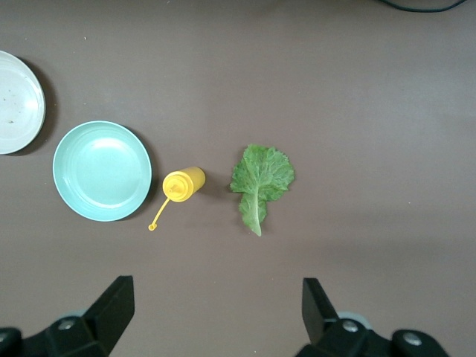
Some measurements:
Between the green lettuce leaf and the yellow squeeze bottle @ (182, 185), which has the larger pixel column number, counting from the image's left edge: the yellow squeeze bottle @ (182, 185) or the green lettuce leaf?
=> The green lettuce leaf.
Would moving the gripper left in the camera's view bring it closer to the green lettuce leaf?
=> No.
